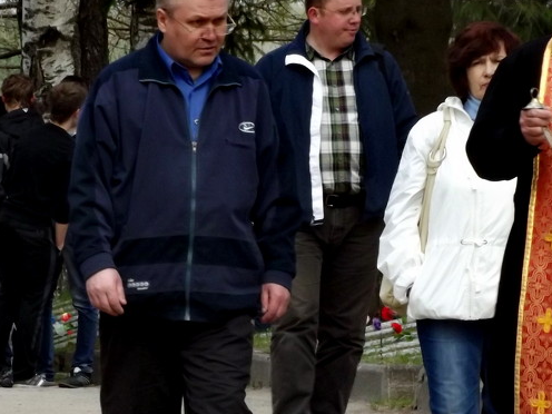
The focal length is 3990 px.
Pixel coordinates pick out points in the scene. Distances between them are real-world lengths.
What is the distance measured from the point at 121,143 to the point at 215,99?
0.34 meters

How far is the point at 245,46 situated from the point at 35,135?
35.5 feet

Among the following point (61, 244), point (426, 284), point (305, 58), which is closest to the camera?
point (426, 284)

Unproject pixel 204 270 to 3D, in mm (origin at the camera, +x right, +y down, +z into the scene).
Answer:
(-211, 188, 11714)

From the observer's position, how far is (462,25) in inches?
1661

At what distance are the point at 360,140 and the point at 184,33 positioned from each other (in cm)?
587

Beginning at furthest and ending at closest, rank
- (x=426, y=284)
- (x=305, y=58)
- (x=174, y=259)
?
(x=305, y=58)
(x=426, y=284)
(x=174, y=259)

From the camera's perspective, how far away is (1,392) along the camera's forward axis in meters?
26.1

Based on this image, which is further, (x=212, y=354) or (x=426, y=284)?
(x=426, y=284)

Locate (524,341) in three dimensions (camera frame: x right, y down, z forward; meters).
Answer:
(0.76, 0.41, 12.19)

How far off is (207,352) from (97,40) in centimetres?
2923

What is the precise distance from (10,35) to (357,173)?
148ft

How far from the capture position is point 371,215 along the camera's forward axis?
17.9 m

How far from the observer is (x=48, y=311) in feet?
91.2

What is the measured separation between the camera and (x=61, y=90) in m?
26.8

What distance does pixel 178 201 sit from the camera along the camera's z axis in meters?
11.7

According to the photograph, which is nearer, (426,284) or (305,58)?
(426,284)

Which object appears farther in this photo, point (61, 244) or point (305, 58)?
point (61, 244)

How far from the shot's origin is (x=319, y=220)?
17.6 metres

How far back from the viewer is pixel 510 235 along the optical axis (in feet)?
41.3

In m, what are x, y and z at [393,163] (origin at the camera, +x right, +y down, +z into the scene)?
(0.53, -0.20, 17.93)

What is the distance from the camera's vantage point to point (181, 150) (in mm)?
11805

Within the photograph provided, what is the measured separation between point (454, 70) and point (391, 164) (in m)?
3.53
